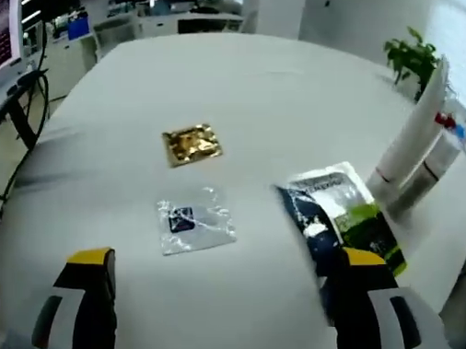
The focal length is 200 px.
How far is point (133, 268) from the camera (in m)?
0.13
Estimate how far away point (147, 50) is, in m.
0.58
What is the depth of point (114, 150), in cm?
22.4
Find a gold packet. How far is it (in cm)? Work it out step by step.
Location: (192, 144)
Edge pixels: (166, 150), (216, 138)
Size in the image = √((216 − 166)² + (150 − 138)²) = 51 px
Actual size ≈ 6.4 cm
Distance = focal length × actual size ÷ size in the image = 200 × 6.4 ÷ 51 = 25.1 cm
